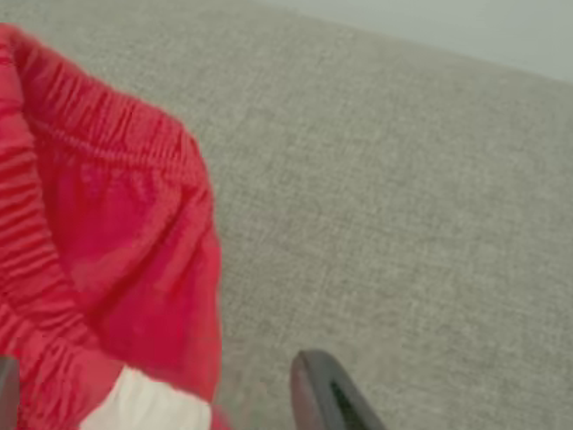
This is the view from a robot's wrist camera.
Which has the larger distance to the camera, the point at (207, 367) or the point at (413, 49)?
the point at (413, 49)

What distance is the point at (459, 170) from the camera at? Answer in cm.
~22.1 centimetres

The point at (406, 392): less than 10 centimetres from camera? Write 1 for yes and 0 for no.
0

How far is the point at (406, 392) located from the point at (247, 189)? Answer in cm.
~7.0 centimetres

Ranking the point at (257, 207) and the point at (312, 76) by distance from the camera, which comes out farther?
the point at (312, 76)

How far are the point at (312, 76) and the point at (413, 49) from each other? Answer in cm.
~5.7 centimetres

